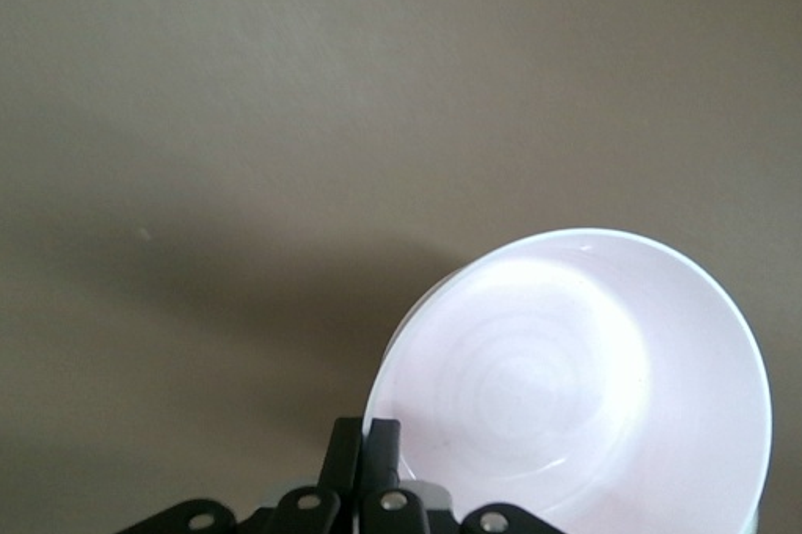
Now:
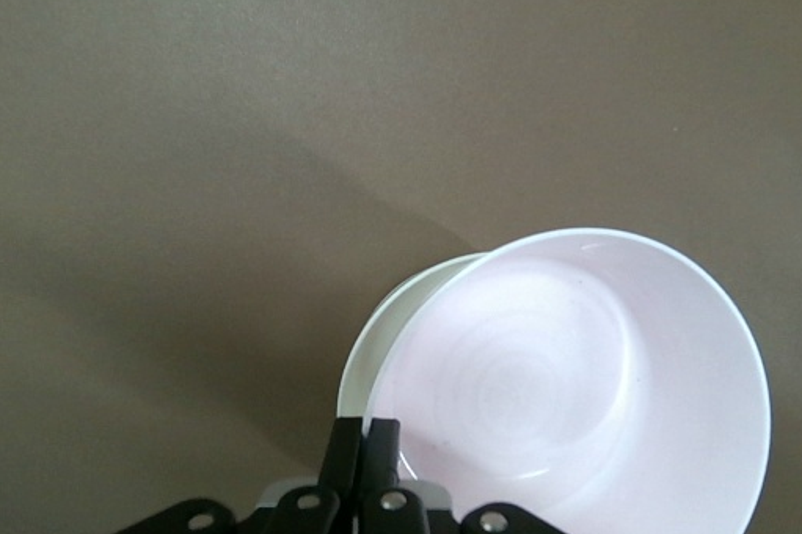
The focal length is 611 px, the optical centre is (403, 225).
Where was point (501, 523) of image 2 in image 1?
on the gripper
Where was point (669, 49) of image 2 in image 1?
[739, 233]
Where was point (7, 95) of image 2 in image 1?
[304, 379]
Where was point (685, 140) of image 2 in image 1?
[758, 292]
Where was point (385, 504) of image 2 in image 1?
on the gripper
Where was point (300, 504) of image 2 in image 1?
on the gripper
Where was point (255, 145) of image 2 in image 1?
hidden
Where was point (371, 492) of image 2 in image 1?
on the gripper
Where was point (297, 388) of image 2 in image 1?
hidden
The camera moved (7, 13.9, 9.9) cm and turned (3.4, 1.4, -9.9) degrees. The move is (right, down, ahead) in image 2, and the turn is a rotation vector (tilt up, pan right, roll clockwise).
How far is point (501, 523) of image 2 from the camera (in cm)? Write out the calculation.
Same point in image 1: it moves with the camera, so can't triangulate
Estimated depth ≈ 10.8 cm
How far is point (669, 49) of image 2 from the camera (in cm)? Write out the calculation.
Same point in image 1: (739, 233)
Lens distortion: small
With the camera's turn undone = (739, 233) rotated by (-3.4, -1.4, 9.9) degrees = (712, 325)
Shift in y = 325 - 49 = 276 px
Pixels from centre = 325 - 225 = 100 px
Depth = (focal length × move down - pixels from centre × move ahead) / shift = (611 × 13.9 - 100 × 9.9) / 276 = (8492.9 - 990) / 276 = 7502.9 / 276 = 27.2 cm
